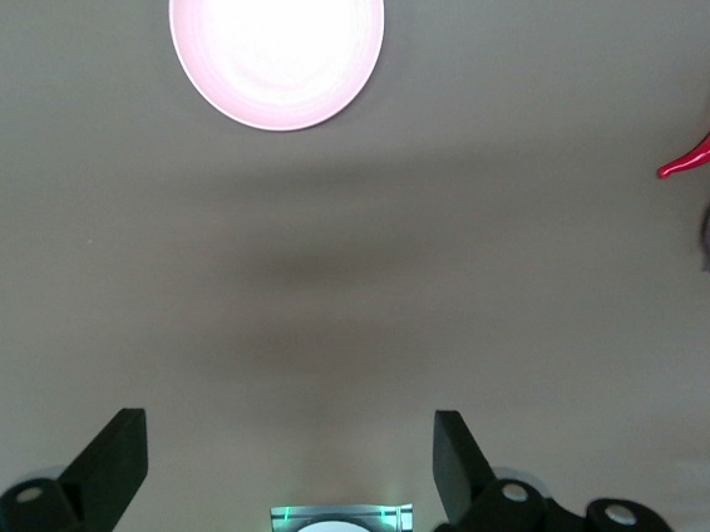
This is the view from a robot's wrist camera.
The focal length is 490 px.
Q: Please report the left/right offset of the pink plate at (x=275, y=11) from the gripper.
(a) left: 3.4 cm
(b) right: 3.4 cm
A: (a)
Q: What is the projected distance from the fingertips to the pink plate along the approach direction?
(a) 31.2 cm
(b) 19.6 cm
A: (a)
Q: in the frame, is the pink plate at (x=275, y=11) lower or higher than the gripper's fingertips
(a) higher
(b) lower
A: (a)
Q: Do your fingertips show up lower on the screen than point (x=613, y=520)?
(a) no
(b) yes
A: (a)
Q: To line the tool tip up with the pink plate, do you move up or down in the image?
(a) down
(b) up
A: (b)
